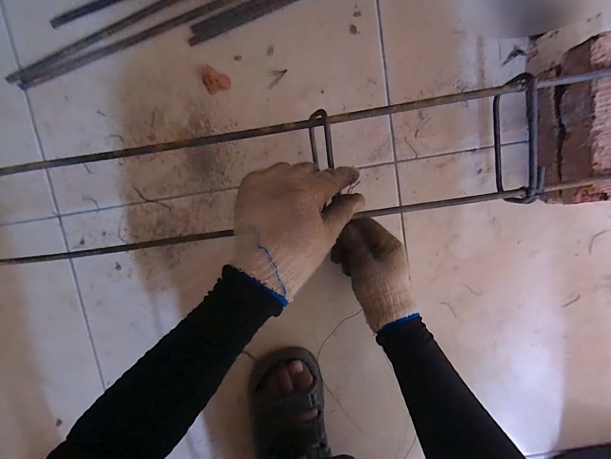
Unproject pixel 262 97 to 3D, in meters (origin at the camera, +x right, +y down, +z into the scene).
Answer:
(-0.061, -0.185, 0.396)

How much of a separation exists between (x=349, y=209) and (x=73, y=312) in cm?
44.0

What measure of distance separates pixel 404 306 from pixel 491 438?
14.4 cm

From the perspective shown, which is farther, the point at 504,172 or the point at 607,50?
the point at 504,172

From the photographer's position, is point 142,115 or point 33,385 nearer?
point 142,115

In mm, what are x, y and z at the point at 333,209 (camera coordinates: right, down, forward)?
(27, -20, 273)

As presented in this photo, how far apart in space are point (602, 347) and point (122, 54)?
2.690 ft

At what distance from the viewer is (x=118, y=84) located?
0.374m

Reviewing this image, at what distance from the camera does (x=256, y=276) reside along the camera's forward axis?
23.7 centimetres

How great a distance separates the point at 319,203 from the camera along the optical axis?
253 mm

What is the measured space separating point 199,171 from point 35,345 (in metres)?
0.374

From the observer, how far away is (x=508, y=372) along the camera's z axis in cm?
44.7

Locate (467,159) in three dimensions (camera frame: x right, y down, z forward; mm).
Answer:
(235, -101, 408)

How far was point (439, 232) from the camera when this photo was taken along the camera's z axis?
0.423 meters

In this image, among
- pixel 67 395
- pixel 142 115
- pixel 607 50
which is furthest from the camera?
pixel 67 395

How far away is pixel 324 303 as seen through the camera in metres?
0.435

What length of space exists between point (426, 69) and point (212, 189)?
34.7 cm

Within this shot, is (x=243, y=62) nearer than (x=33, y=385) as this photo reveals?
Yes

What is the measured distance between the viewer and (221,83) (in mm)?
390

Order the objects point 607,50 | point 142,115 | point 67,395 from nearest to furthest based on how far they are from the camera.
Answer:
point 607,50 < point 142,115 < point 67,395

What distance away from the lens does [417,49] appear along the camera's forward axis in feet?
1.282

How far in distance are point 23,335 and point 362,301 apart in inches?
20.76

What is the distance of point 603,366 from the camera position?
451 millimetres
